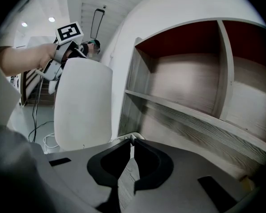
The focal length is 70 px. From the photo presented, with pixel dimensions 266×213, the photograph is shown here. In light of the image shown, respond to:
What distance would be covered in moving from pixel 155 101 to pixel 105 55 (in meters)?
2.513

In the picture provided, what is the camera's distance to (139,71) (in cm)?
29.9

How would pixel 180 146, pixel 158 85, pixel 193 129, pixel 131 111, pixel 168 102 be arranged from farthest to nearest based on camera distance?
pixel 131 111
pixel 158 85
pixel 180 146
pixel 193 129
pixel 168 102

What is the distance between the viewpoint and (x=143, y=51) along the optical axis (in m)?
0.265

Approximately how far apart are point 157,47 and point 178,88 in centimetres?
18.8

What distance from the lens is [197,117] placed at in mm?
84

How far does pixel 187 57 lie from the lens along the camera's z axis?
180mm

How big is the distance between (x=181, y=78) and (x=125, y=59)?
1.979 ft

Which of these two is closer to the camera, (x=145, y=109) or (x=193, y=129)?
(x=193, y=129)

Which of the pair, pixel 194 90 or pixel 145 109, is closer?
pixel 194 90

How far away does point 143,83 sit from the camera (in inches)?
13.24

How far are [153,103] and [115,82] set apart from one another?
65.2cm

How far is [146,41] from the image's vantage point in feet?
0.633

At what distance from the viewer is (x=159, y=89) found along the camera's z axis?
0.293m

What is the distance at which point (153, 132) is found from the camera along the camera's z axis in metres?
0.310

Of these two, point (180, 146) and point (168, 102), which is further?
point (180, 146)

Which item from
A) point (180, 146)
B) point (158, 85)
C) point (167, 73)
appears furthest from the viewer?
point (158, 85)

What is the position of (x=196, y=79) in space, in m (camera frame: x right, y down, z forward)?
(0.213, -0.091, 0.165)

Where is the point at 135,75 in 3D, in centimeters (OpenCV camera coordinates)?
(0.9, -14.2, 29.6)

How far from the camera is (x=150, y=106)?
33.1 cm

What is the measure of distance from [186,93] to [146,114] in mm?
212

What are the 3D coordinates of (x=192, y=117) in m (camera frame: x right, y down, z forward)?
(0.190, 0.038, 0.172)

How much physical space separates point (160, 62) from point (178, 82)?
5.87 inches
